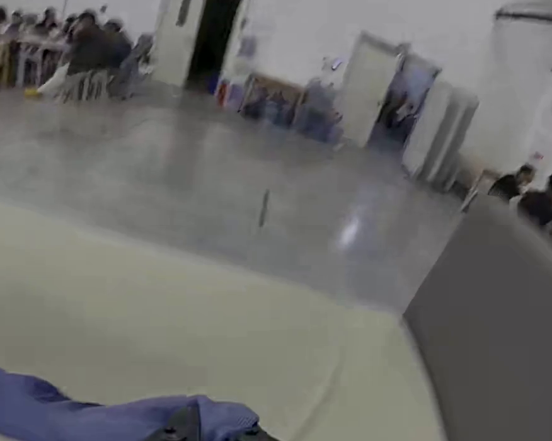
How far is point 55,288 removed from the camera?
0.714 meters

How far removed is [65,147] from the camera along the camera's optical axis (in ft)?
8.636

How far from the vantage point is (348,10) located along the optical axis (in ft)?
19.070

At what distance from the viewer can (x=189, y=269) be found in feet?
3.182

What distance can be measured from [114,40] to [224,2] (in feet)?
9.332

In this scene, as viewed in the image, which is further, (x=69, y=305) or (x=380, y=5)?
(x=380, y=5)

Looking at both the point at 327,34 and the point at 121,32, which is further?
the point at 327,34

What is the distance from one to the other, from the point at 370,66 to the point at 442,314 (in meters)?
6.301

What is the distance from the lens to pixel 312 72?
6.295 m

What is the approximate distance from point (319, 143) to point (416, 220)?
2373 mm

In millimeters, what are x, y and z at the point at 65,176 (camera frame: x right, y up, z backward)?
(-1450, 349, -2202)

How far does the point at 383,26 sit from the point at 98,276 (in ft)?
22.303

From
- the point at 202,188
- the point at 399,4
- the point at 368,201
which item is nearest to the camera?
the point at 202,188

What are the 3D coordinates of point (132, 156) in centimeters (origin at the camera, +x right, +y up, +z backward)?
(-119.7, 57.0, -286.3)

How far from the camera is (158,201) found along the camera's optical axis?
231.1 cm

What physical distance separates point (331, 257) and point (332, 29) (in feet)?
16.863

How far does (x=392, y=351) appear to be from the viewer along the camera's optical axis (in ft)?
3.135

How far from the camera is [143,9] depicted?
5659mm

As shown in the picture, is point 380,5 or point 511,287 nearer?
point 511,287

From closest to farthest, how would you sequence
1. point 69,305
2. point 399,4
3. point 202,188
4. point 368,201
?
point 69,305 < point 202,188 < point 368,201 < point 399,4

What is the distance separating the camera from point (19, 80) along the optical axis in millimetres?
4075

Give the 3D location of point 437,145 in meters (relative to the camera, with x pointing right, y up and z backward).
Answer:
(2.816, 1.322, -5.847)

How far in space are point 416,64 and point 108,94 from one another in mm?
5470
